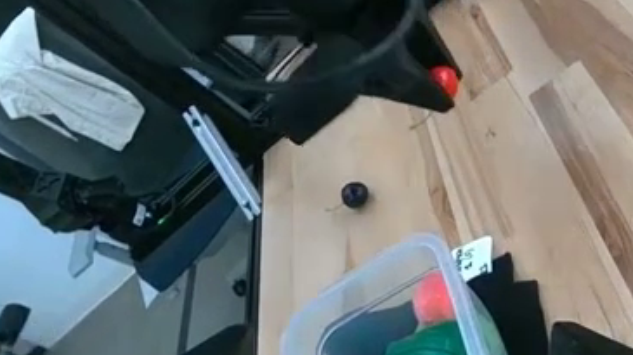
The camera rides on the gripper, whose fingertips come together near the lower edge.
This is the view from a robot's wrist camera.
(1) In the wrist view, how should the gripper be shifted to sit in line with the red cherry at 443,75? Reply in plain English.
Solution: It needs 0.041m right and 0.035m up.
(2) Along the gripper's forward direction, how far do the fingertips have left to the small white tag at 474,251? Reply in plain English.
Solution: The small white tag at 474,251: 0.268m.
(3) lateral delta fingertips to the small white tag at 474,251
Reply in plain English.
Solution: Around 0.069m right.
(4) If the gripper moves 0.1m in the direction it points, is it still short of the red cherry at 443,75, or not? (yes/no)
Solution: Yes.
